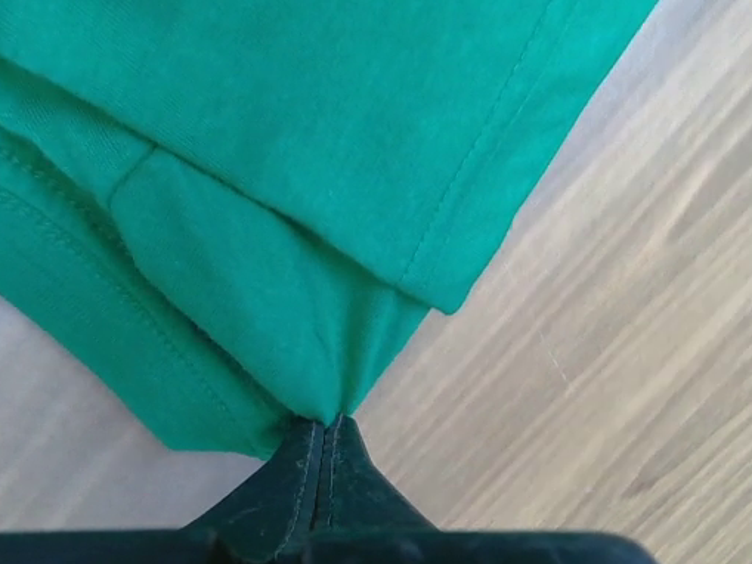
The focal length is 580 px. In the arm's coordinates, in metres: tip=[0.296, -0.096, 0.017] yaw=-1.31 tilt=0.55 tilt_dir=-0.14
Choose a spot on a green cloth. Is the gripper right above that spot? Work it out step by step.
Green cloth: at (231, 195)
Where the gripper would land: (324, 414)
Error right in the image ≈ -0.021 m
Error up in the image ≈ 0.058 m
Image right, in the arm's axes = (cos(yaw), sin(yaw)) = (cos(-1.31), sin(-1.31)) = (0.258, -0.966)
Image up, in the arm's axes = (-sin(yaw), cos(yaw)) = (0.966, 0.258)
Move = error right × image right + error up × image up = -0.021 × (0.258, -0.966) + 0.058 × (0.966, 0.258) = (0.051, 0.035) m
New position = tip + move = (0.296, -0.096) + (0.051, 0.035) = (0.347, -0.061) m
Length of the move = √(0.051² + 0.035²) = 0.062 m
Lined up (within 0.02 m)? 0.062 ≥ 0.02, so no
